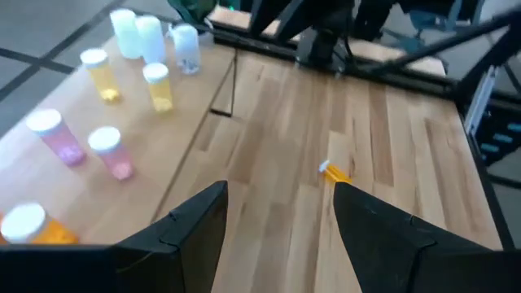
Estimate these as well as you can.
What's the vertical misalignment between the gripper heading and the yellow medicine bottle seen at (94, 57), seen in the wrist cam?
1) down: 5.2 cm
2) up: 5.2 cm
2)

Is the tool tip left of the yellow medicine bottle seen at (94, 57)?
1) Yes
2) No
2)

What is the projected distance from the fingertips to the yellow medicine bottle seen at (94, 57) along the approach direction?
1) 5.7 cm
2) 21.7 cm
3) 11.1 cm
2)

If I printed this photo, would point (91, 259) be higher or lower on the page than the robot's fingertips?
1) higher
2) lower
2)

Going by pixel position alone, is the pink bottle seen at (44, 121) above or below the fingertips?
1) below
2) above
2)

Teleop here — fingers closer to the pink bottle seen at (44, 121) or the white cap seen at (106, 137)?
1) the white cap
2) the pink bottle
1)

